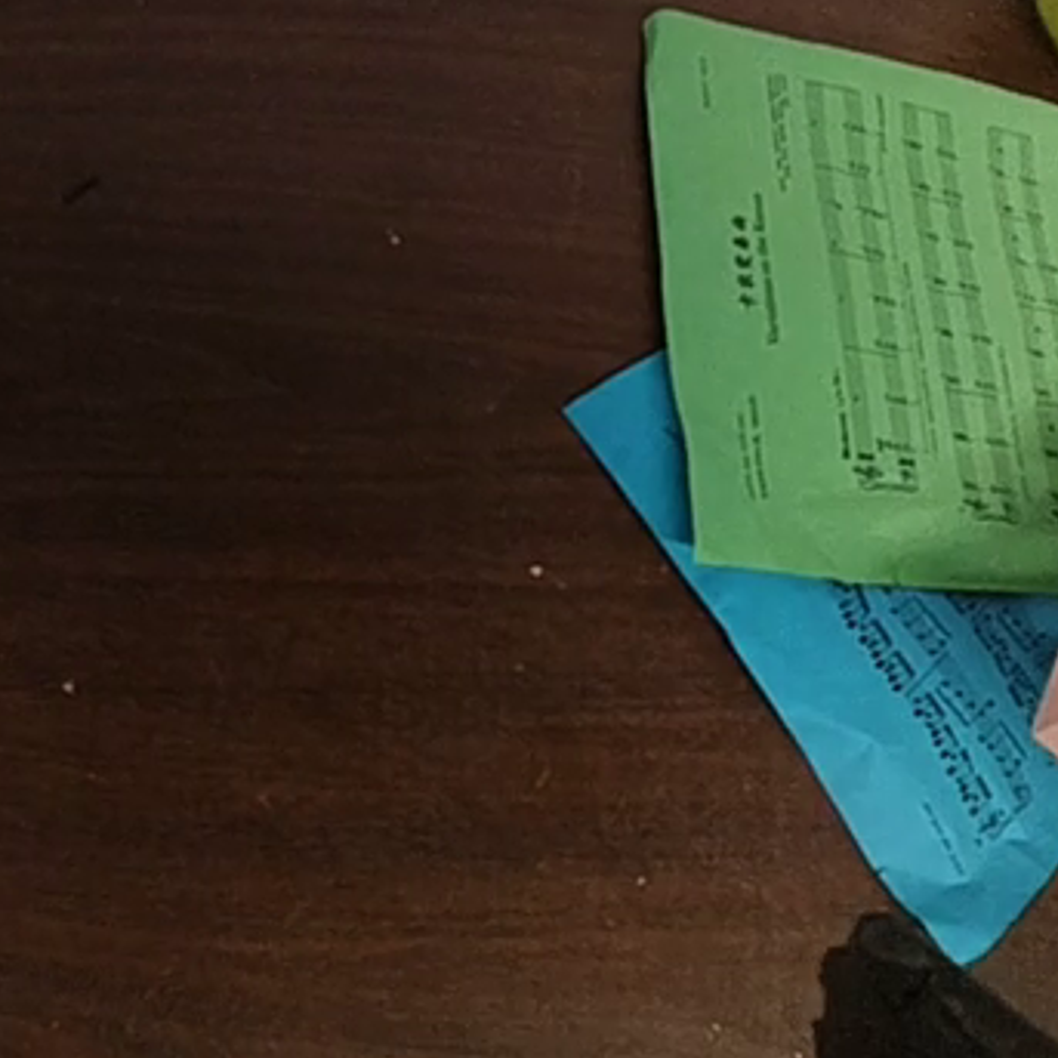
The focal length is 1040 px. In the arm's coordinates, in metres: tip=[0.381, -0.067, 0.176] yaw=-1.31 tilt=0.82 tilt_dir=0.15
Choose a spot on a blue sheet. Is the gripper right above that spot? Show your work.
Blue sheet: at (902, 689)
Spot straight below the gripper: (318, 902)
Error right in the image ≈ 0.173 m
Error up in the image ≈ 0.053 m
Image right, in the arm's axes = (cos(yaw), sin(yaw)) = (cos(-1.31), sin(-1.31)) = (0.258, -0.966)
Image up, in the arm's axes = (-sin(yaw), cos(yaw)) = (0.966, 0.258)
Move = error right * image right + error up * image up = 0.173 * (0.258, -0.966) + 0.053 * (0.966, 0.258) = (0.096, -0.153) m
Target = tip + move = (0.381, -0.067) + (0.096, -0.153) = (0.477, -0.220) m
Distance to move = sqrt(0.096^2 + (-0.153)^2) = 0.181 m
Lined up (within 0.02 m)? 0.181 >= 0.02, so no
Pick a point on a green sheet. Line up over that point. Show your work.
Green sheet: at (917, 263)
Spot straight below the gripper: (318, 902)
Error right in the image ≈ 0.209 m
Error up in the image ≈ 0.204 m
Image right, in the arm's axes = (cos(yaw), sin(yaw)) = (cos(-1.31), sin(-1.31)) = (0.258, -0.966)
Image up, in the arm's axes = (-sin(yaw), cos(yaw)) = (0.966, 0.258)
Move = error right * image right + error up * image up = 0.209 * (0.258, -0.966) + 0.204 * (0.966, 0.258) = (0.251, -0.149) m
Target = tip + move = (0.381, -0.067) + (0.251, -0.149) = (0.632, -0.216) m
Distance to move = sqrt(0.251^2 + (-0.149)^2) = 0.292 m
Lined up already (within 0.02 m)? 0.292 >= 0.02, so no
